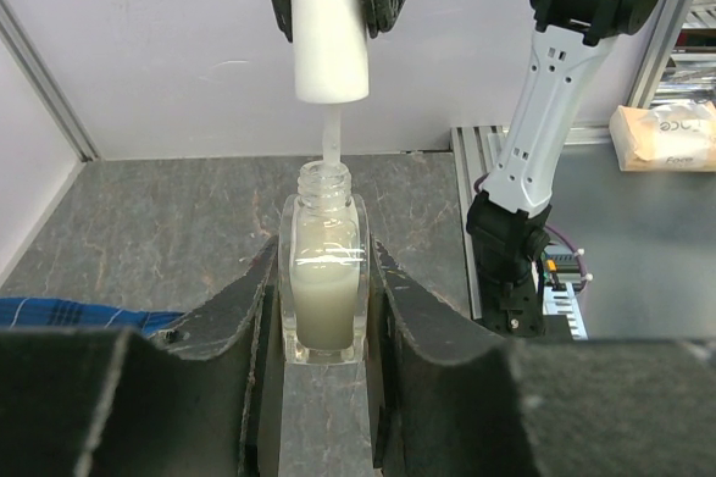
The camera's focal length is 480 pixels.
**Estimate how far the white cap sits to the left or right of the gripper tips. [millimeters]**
1 right

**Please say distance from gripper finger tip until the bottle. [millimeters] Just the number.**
42

